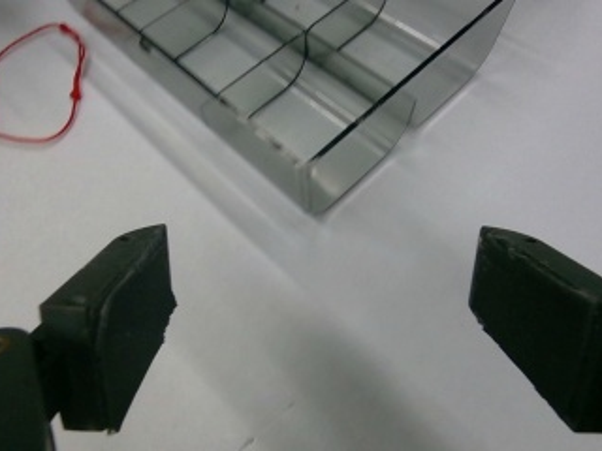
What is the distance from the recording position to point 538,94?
0.637ft

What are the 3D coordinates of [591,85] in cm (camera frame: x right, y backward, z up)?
(13.6, -19.5, 6.6)

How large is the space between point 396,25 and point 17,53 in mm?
210

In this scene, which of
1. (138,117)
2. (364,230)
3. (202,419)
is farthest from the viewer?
(138,117)

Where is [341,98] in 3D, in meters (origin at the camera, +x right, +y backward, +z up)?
(0.019, -0.196, 0.061)

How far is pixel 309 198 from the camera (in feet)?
0.498

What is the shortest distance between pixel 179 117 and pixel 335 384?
14.1cm

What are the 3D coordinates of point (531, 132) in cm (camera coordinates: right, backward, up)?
(10.3, -18.5, 4.2)

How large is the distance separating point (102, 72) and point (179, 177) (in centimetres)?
8.5

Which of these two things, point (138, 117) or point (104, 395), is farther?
point (138, 117)

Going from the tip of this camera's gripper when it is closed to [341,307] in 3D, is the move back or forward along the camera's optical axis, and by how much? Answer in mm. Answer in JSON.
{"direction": "forward", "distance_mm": 42}

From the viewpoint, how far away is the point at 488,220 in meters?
0.168

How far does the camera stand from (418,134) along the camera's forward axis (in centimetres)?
18.7

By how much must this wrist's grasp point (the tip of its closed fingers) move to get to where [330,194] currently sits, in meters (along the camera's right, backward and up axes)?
(0.006, -0.049, 0.021)

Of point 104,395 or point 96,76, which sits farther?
point 96,76

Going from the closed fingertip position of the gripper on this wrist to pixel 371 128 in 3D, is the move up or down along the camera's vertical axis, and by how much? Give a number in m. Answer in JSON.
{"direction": "up", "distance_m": 0.044}

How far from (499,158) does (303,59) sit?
10.5 centimetres

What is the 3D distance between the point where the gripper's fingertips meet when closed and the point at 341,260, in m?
0.052

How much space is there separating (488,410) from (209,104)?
5.77 inches

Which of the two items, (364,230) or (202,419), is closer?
(202,419)

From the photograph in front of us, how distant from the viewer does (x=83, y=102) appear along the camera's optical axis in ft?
0.673

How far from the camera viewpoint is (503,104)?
0.192m

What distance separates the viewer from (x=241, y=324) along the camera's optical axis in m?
0.153

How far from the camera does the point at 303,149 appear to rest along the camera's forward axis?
0.607ft

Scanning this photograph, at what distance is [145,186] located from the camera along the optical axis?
0.182 m

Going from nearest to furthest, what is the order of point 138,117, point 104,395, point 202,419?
point 104,395 → point 202,419 → point 138,117

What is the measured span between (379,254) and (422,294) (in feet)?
0.072
